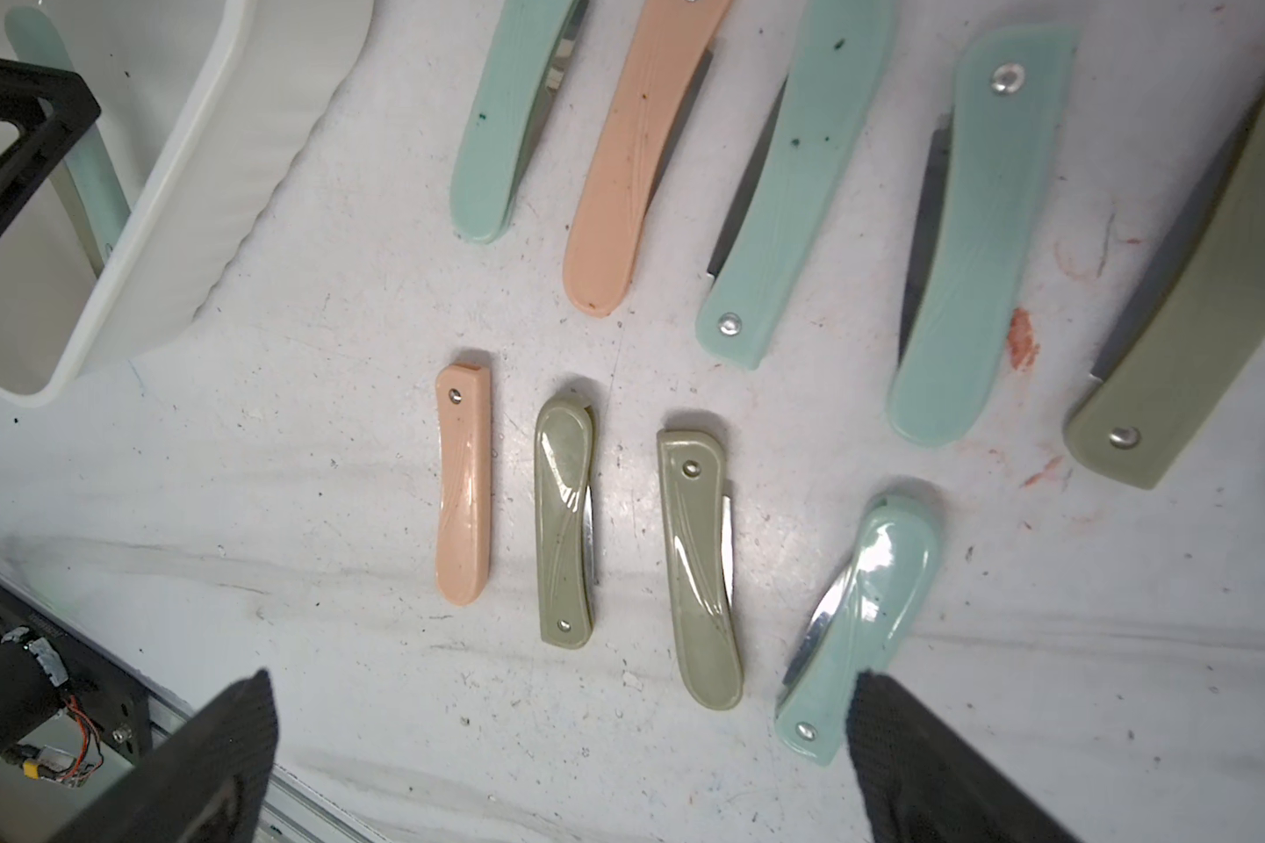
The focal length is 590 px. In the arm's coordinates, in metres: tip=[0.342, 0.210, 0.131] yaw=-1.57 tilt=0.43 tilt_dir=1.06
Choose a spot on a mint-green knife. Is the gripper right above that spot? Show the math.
Mint-green knife: at (530, 53)
Spot straight below the gripper: (683, 460)
Error right in the picture ≈ -0.052 m
Error up in the picture ≈ 0.116 m
Picture right, in the arm's axes = (cos(yaw), sin(yaw)) = (cos(-1.57), sin(-1.57)) = (0.001, -1.000)
Picture up, in the arm's axes = (-sin(yaw), cos(yaw)) = (1.000, 0.001)
Move = error right * picture right + error up * picture up = -0.052 * (0.001, -1.000) + 0.116 * (1.000, 0.001) = (0.116, 0.052) m
Goal = tip + move = (0.342, 0.210) + (0.116, 0.052) = (0.458, 0.262) m
Length of the move = sqrt(0.116^2 + 0.052^2) = 0.127 m
Lined up (within 0.02 m)? 0.127 >= 0.02, so no
